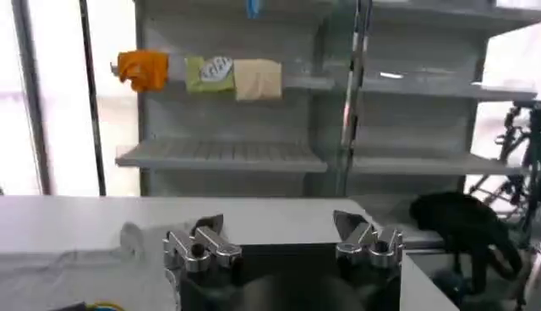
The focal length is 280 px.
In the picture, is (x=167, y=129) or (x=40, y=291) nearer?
(x=40, y=291)

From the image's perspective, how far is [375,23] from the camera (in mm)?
1491

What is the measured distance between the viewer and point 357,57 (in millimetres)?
1048

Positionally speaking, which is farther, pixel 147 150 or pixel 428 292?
pixel 147 150

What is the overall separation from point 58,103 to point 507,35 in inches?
105.42

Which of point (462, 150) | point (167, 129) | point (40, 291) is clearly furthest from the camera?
point (462, 150)

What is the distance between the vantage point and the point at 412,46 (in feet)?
5.111

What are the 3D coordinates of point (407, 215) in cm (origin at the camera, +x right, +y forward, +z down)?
(77.6, 162.4, 31.6)

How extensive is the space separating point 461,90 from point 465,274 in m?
0.833

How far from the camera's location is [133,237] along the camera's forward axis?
494 mm

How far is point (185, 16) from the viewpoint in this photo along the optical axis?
1407 mm

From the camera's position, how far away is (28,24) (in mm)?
1549

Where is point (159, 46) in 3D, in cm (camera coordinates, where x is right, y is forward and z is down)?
(-59.0, 143.3, -59.1)

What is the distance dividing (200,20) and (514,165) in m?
1.790

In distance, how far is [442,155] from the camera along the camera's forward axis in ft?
5.107

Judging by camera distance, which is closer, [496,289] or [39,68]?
[496,289]

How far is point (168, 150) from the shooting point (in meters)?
1.320

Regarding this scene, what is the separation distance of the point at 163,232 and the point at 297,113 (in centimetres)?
117.1

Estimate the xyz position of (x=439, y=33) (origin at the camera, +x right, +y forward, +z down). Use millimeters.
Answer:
(933, 1556, -715)

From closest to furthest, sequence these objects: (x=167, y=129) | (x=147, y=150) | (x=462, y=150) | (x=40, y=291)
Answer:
(x=40, y=291) → (x=147, y=150) → (x=167, y=129) → (x=462, y=150)

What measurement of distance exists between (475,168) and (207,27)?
152.0cm

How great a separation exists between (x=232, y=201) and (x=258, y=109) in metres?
0.950

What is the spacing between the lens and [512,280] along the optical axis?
119.0 cm
